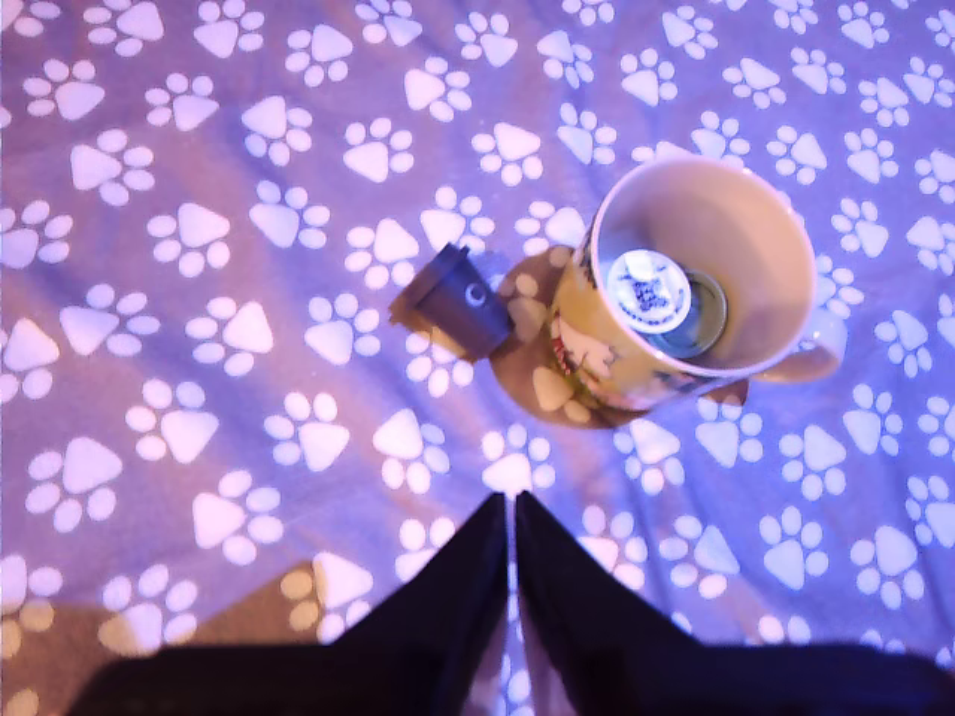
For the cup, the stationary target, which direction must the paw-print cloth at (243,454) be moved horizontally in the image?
right
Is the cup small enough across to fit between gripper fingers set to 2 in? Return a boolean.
false
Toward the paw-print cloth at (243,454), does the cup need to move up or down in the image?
down
